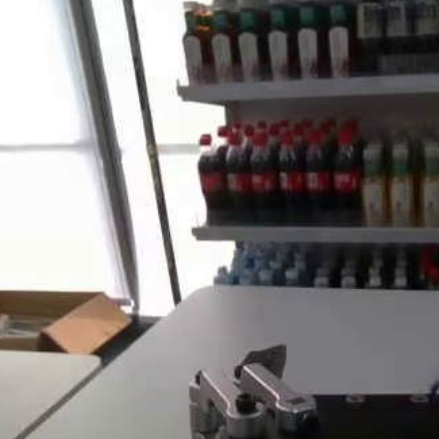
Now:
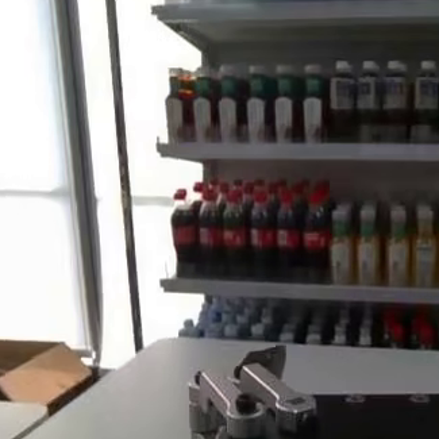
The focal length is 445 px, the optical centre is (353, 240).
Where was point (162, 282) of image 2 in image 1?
[194, 231]
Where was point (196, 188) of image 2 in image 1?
[220, 132]
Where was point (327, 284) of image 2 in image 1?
[359, 227]
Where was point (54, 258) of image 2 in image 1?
[85, 211]
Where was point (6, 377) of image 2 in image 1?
[53, 326]
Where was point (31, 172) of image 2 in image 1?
[53, 124]
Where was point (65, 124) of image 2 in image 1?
[81, 73]
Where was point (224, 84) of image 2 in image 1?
[243, 17]
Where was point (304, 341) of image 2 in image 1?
[339, 284]
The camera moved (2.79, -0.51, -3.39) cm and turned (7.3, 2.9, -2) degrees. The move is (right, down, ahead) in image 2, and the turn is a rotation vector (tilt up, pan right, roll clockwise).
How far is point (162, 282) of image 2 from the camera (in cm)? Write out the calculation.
Match in image 1: (194, 231)
Lens distortion: small
With the camera's turn undone = (194, 231) rotated by (-7.3, -2.9, 2) degrees = (167, 282)
Disparity in x = 167 - 162 = 5 px, too small to triangulate
Depth by eye ≈ 120.9 cm
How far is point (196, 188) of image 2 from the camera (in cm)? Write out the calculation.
Match in image 1: (220, 132)
Lens distortion: small
With the camera's turn undone = (220, 132) rotated by (-7.3, -2.9, 2) degrees = (201, 184)
Disparity in x = 201 - 196 = 5 px, too small to triangulate
Depth by eye ≈ 126.8 cm
